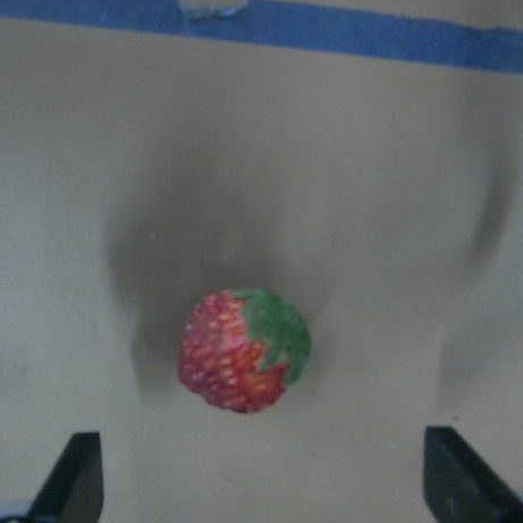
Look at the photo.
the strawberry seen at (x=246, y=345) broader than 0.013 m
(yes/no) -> Yes
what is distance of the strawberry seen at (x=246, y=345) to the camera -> About 12.5 cm from the camera.
